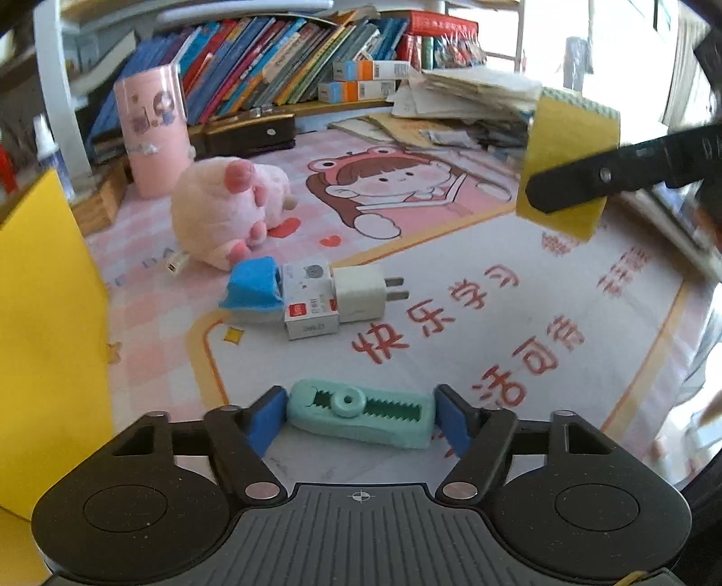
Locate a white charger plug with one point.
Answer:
(365, 293)

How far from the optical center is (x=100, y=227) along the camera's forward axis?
0.294 m

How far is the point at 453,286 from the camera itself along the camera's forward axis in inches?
8.79

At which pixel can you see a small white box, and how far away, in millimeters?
(308, 301), 190 millimeters

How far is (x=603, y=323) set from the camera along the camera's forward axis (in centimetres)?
19.9

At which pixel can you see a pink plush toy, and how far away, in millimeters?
(226, 207), 203 millimeters

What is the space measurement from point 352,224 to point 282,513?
0.252 metres

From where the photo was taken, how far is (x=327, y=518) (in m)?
0.053

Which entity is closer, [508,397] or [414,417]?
[414,417]

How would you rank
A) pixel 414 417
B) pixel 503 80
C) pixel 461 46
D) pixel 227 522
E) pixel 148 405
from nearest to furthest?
pixel 227 522, pixel 414 417, pixel 148 405, pixel 503 80, pixel 461 46

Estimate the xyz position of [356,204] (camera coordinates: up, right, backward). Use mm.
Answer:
(99, -6, -306)

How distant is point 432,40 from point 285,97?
364 millimetres

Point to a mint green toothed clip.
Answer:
(361, 413)

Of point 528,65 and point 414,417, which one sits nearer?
point 414,417

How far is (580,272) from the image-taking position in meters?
0.240

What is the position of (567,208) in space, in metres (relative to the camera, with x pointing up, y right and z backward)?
(0.045, 0.090, -0.123)

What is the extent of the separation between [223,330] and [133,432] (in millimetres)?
125

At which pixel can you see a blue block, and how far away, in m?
[253, 284], 0.187 m

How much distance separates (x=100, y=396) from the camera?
0.141 meters

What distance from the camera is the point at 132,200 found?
13.64 inches

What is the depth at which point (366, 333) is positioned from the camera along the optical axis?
0.194m

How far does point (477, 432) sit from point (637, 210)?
1.202 feet
